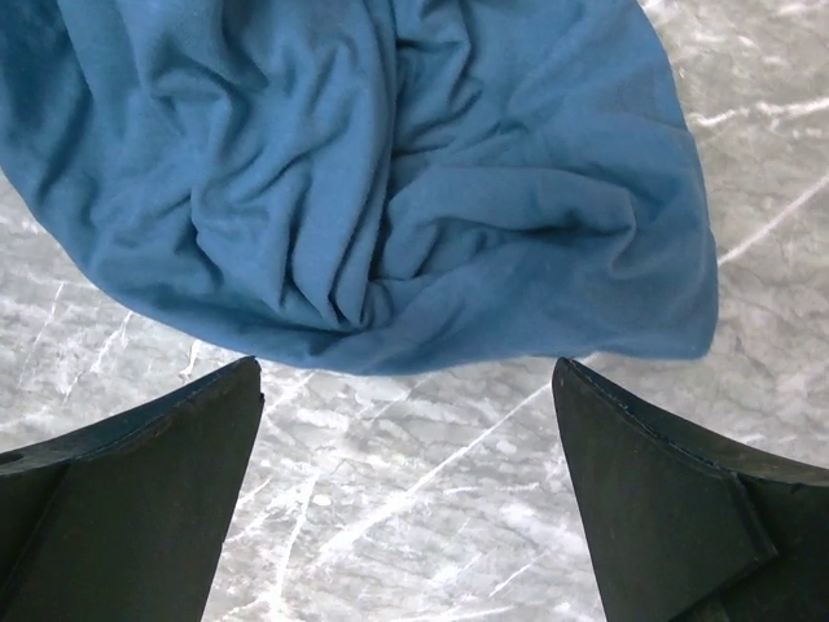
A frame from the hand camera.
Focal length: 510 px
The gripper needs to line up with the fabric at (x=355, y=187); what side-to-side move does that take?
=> Left by 1.9 cm.
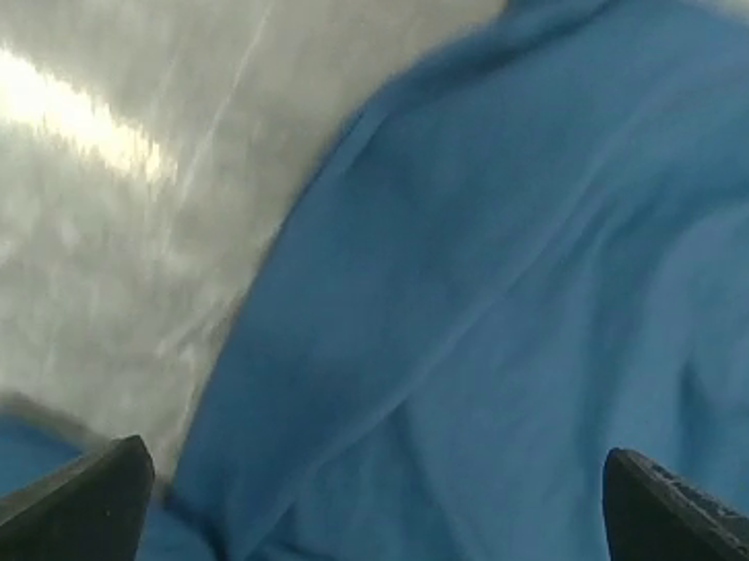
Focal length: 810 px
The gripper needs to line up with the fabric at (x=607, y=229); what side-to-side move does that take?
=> Right by 9.9 cm.
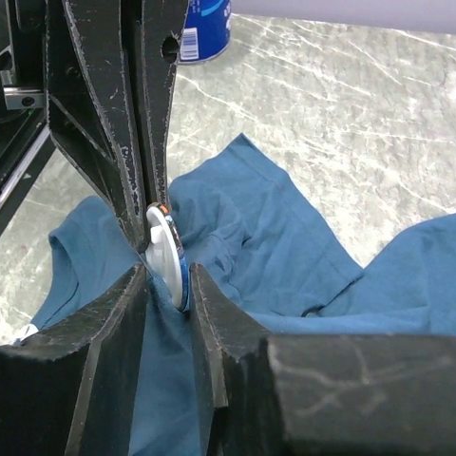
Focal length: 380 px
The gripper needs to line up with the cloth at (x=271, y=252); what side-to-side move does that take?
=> Right by 8.1 cm.
